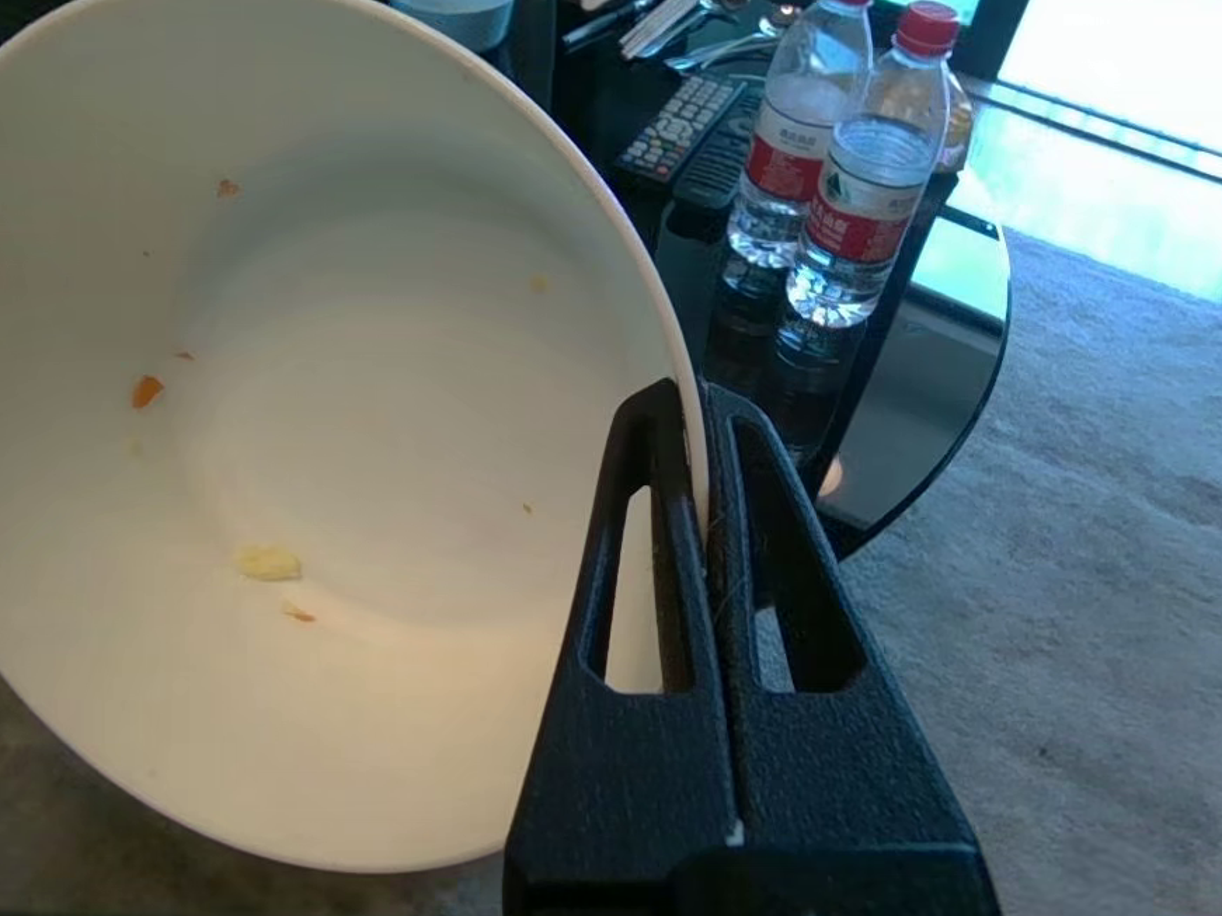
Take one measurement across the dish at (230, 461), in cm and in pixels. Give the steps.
True size ≈ 12.0 cm
Opposite edges: (62, 739), (476, 60)
Apparent size = sqrt((476 - 62)^2 + (739 - 60)^2) = 795 px
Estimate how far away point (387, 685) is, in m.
0.167
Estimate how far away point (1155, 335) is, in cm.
134.2
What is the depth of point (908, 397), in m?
0.607
